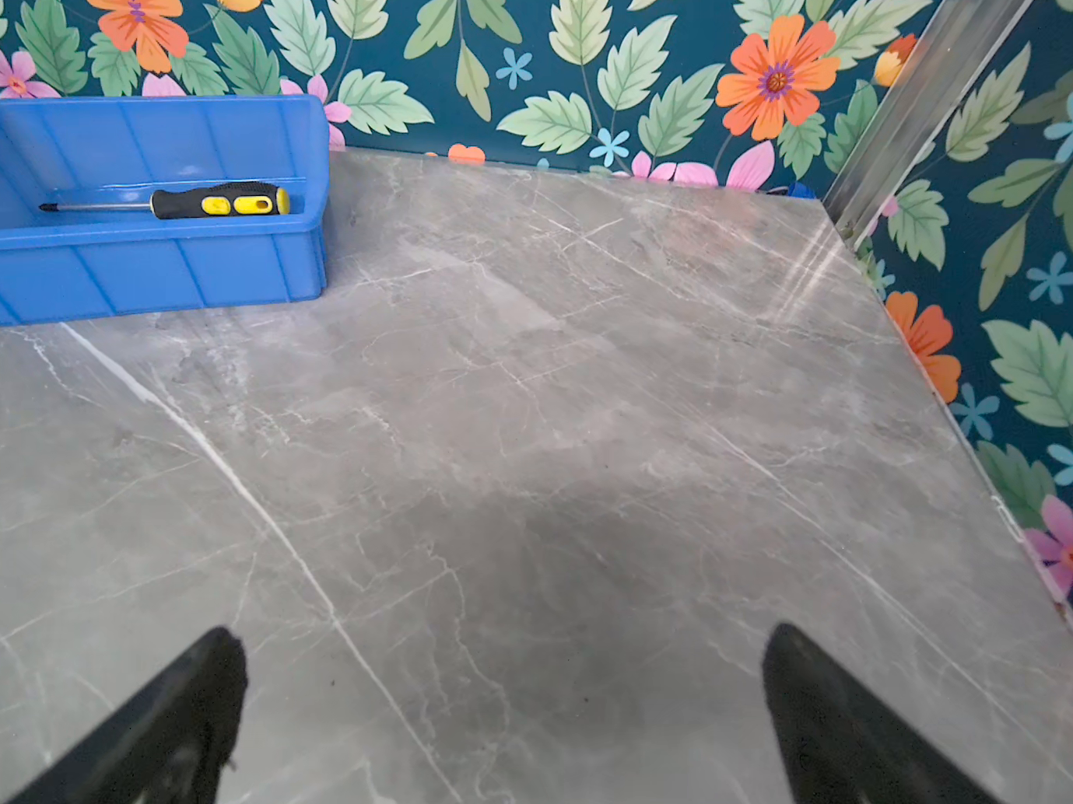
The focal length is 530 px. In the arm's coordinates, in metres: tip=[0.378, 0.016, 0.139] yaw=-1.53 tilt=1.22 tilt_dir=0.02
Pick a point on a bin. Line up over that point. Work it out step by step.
Bin: pixel (105, 278)
Spot straight below the gripper: (463, 764)
Offset right in the picture ≈ -0.197 m
Offset up in the picture ≈ 0.191 m
Picture right, in the arm's axes = (cos(yaw), sin(yaw)) = (cos(-1.53), sin(-1.53)) = (0.041, -0.999)
Picture up, in the arm's axes = (-sin(yaw), cos(yaw)) = (0.999, 0.041)
Move = offset right × picture right + offset up × picture up = -0.197 × (0.041, -0.999) + 0.191 × (0.999, 0.041) = (0.183, 0.205) m
Goal = tip + move = (0.378, 0.016) + (0.183, 0.205) = (0.561, 0.221) m
Distance to move = √(0.183² + 0.205²) = 0.275 m
Lined up before the move (within 0.02 m)? 0.275 ≥ 0.02, so no
